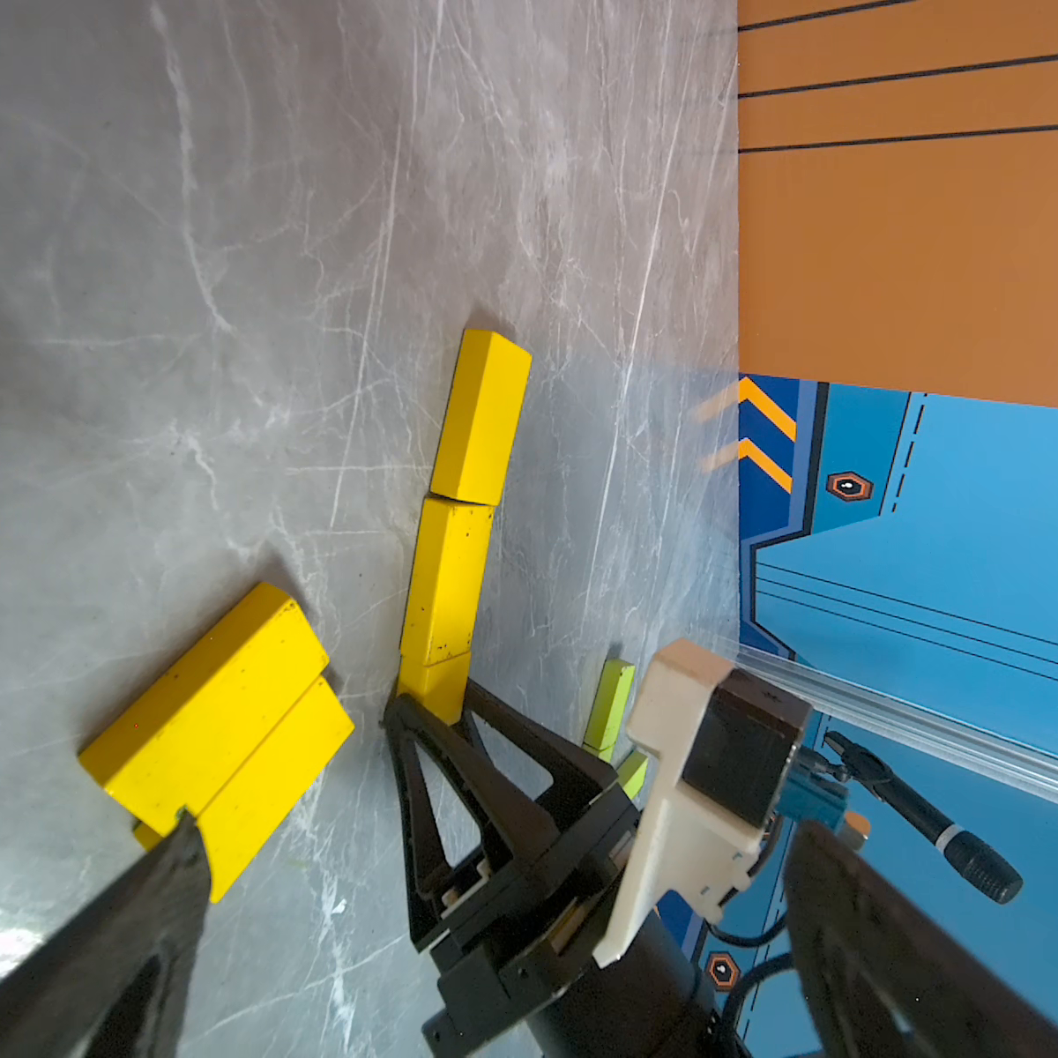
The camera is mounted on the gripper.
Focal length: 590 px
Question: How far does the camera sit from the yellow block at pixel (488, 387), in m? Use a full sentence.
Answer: The estimated depth of the yellow block at pixel (488, 387) from the camera is 0.22 metres.

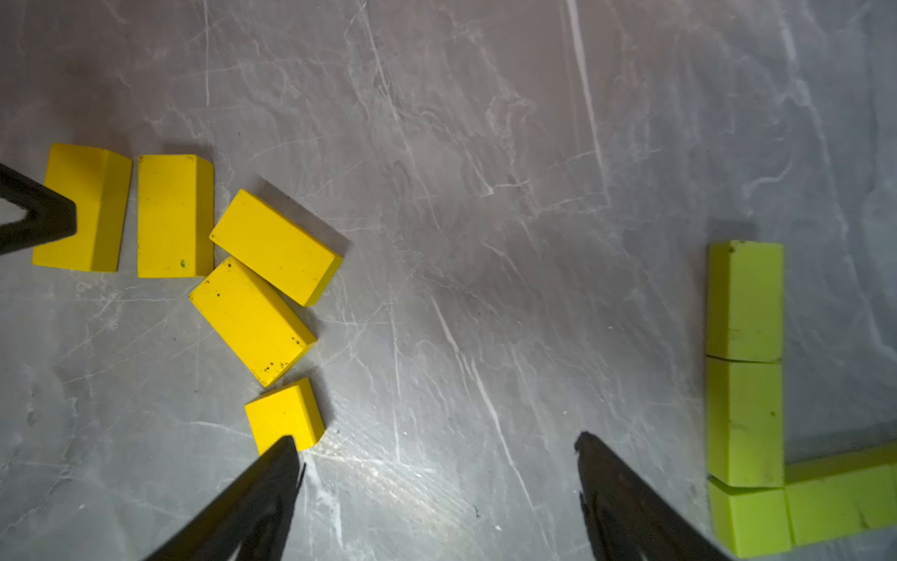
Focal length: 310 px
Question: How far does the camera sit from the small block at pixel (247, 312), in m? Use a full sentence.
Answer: The estimated depth of the small block at pixel (247, 312) from the camera is 0.16 metres.

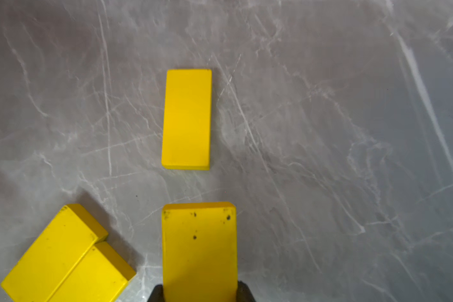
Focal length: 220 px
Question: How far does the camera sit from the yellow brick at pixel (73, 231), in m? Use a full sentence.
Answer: The estimated depth of the yellow brick at pixel (73, 231) from the camera is 0.13 metres.

